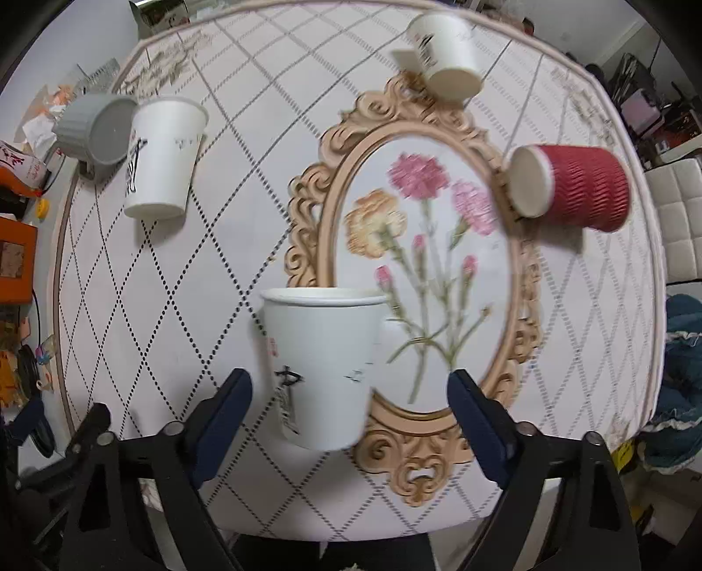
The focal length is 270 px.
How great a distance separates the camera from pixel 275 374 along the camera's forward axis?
13.6 centimetres

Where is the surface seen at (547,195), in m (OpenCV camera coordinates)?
(0.146, -0.076, 0.149)

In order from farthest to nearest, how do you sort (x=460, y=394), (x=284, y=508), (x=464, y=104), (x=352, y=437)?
(x=464, y=104), (x=284, y=508), (x=352, y=437), (x=460, y=394)

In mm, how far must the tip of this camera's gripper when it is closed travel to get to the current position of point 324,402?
21

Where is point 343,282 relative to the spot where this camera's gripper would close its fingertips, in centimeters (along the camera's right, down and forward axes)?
(-0.5, -4.8, 6.2)

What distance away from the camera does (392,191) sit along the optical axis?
0.643ft

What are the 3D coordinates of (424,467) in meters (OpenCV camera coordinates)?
(0.062, 0.140, 0.187)

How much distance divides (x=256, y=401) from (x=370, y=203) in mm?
173

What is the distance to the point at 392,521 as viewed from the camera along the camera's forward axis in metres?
0.183

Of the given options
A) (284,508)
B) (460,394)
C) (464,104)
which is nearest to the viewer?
(460,394)

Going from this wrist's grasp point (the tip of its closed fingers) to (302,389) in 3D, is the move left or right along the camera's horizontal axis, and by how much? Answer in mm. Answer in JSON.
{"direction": "left", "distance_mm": 24}

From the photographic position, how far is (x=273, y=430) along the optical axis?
0.607ft

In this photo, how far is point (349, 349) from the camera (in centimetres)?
12.7

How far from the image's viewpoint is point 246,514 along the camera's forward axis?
0.179 m

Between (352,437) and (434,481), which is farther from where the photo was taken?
(434,481)

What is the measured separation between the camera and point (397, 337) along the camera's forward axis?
0.628 feet

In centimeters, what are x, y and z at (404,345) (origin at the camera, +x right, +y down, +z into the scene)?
(4.0, 3.4, 19.1)

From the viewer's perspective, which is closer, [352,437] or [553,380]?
[352,437]

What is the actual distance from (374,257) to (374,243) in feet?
0.034

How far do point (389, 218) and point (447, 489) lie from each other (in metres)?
0.237

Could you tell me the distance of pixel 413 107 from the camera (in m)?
0.201

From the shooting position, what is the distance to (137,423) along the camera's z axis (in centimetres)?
17.9

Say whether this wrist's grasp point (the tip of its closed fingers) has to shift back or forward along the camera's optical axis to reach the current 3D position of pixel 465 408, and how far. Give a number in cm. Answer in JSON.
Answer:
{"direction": "back", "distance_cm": 3.8}

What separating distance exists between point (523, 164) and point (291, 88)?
22.0 cm

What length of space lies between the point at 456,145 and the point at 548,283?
0.495 ft

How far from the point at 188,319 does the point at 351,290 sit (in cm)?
13.0

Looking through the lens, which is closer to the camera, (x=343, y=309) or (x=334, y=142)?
(x=343, y=309)
